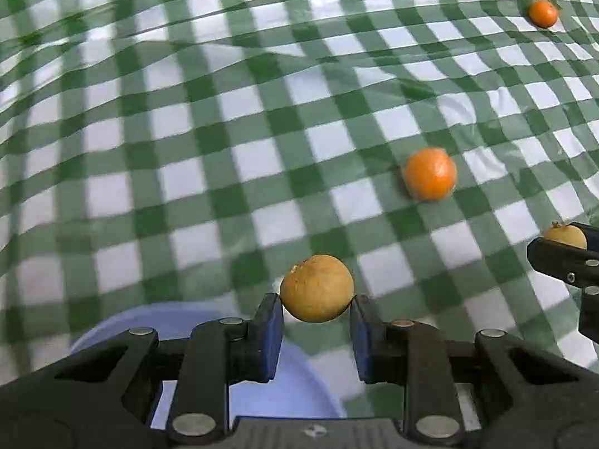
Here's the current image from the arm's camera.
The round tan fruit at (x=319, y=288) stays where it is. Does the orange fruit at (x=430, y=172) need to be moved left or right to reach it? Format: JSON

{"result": "left"}

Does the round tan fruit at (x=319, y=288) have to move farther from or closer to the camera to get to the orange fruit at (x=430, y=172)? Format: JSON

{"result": "farther"}

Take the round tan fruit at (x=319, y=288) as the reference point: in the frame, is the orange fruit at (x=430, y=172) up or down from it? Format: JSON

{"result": "up"}

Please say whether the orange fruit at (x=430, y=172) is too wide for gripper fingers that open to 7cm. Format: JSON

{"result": false}

